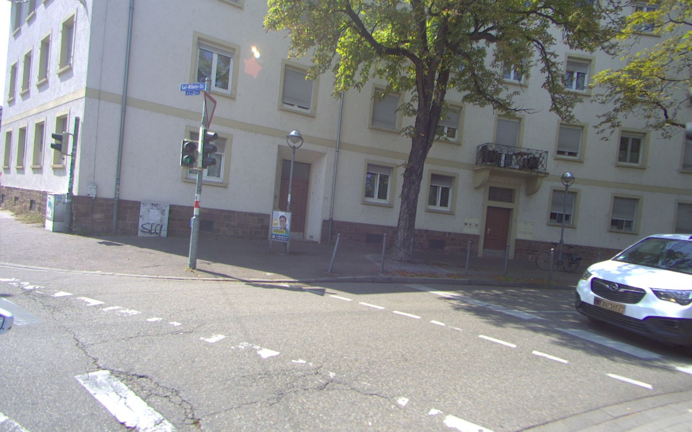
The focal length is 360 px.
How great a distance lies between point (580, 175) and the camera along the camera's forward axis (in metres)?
16.8

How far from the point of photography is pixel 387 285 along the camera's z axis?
28.4ft

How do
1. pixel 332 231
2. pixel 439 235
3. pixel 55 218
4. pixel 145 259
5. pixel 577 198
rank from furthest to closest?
pixel 577 198
pixel 439 235
pixel 332 231
pixel 55 218
pixel 145 259

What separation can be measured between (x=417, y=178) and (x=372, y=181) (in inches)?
282

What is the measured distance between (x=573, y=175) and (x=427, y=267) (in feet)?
24.3

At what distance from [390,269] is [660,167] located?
1551 cm

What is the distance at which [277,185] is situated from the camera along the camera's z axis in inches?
536

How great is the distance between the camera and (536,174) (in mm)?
15640

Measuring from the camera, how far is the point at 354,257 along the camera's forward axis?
11.5 meters

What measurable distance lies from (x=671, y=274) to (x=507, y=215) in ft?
38.4

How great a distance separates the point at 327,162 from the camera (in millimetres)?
14112

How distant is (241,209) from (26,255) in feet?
20.1

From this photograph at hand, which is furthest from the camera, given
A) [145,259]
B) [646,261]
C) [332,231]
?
[332,231]

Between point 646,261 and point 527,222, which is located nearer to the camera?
point 646,261

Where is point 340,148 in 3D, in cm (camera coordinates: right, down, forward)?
(-28, -300, 1427)

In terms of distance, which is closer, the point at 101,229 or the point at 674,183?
the point at 101,229

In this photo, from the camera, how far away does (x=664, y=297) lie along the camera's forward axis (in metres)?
5.17

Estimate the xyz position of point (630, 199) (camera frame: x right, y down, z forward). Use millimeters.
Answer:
(13591, -1228, 17067)

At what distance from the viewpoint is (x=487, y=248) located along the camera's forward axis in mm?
16704

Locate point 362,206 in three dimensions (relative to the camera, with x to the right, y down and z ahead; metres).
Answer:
(0.60, -0.78, 14.74)

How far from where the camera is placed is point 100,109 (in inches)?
412

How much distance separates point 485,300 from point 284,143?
29.4ft
